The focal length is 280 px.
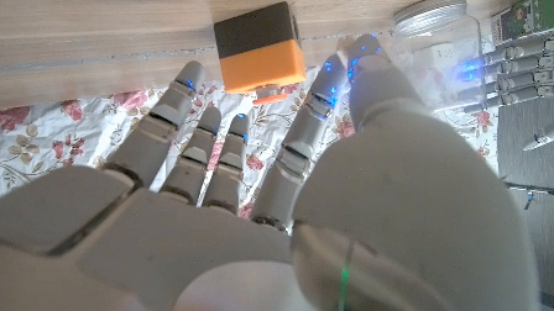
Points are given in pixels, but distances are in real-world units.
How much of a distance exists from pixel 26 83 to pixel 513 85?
69.2cm

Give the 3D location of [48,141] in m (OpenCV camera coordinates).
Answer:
(-0.429, -0.025, 0.491)

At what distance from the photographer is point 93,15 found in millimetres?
192

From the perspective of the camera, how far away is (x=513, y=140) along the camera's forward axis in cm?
181.3

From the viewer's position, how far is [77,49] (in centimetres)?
25.1

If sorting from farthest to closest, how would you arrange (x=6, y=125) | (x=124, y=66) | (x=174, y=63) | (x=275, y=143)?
(x=275, y=143) > (x=6, y=125) > (x=174, y=63) > (x=124, y=66)

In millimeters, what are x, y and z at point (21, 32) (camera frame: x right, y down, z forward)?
(-194, -86, 195)

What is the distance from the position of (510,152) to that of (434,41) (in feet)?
6.348

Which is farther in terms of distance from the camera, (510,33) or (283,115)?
(283,115)

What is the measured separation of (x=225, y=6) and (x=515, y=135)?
217.8cm

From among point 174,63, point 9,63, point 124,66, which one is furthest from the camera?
point 174,63

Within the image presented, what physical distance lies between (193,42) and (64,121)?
0.368 metres

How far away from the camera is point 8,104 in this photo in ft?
1.360

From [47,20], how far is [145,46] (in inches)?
4.03

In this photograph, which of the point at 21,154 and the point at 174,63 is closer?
the point at 174,63

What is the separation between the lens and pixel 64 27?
0.662 feet

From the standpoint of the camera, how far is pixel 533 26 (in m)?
0.437

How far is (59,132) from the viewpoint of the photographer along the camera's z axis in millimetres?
497

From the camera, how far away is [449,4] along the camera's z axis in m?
0.333

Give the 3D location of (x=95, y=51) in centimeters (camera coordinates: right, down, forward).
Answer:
(-18.4, -9.8, 26.5)

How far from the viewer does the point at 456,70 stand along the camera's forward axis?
381mm

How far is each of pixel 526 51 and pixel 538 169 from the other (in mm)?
1781

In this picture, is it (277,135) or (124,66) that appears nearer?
(124,66)
